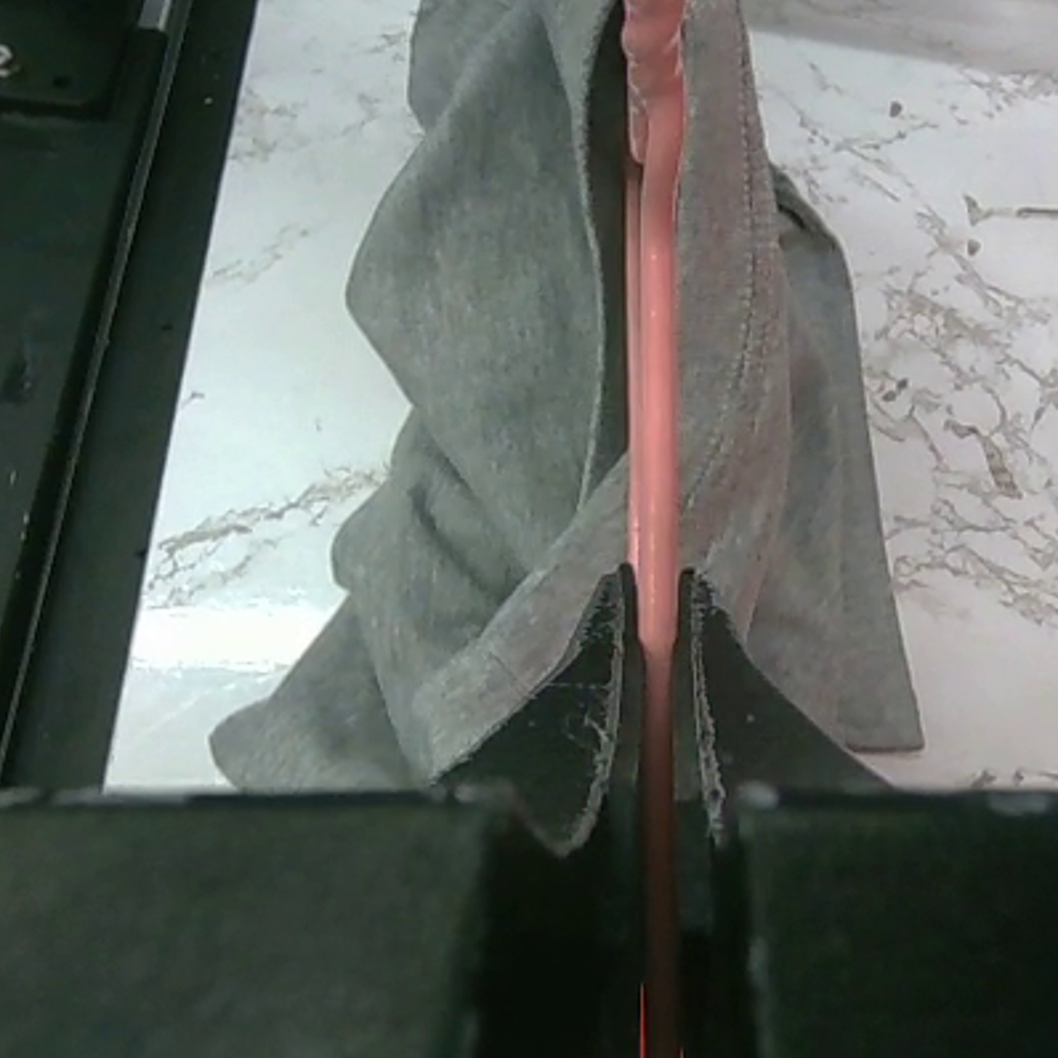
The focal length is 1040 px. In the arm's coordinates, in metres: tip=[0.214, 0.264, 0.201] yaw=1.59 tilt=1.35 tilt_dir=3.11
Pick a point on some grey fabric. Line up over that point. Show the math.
Grey fabric: at (485, 296)
Going straight down, the gripper lands at: (536, 821)
Gap right in the image ≈ -0.029 m
Gap up in the image ≈ 0.130 m
Image right, in the arm's axes = (cos(yaw), sin(yaw)) = (cos(1.59), sin(1.59)) = (-0.019, 1.000)
Image up, in the arm's axes = (-sin(yaw), cos(yaw)) = (-1.000, -0.019)
Move = gap right · image right + gap up · image up = -0.029 · (-0.019, 1.000) + 0.130 · (-1.000, -0.019) = (-0.129, -0.031) m
Goal = tip + move = (0.214, 0.264) + (-0.129, -0.031) = (0.085, 0.233) m
Length of the move = √((-0.129)² + (-0.031)²) = 0.133 m
Lined up already (within 0.02 m)? 0.133 ≥ 0.02, so no
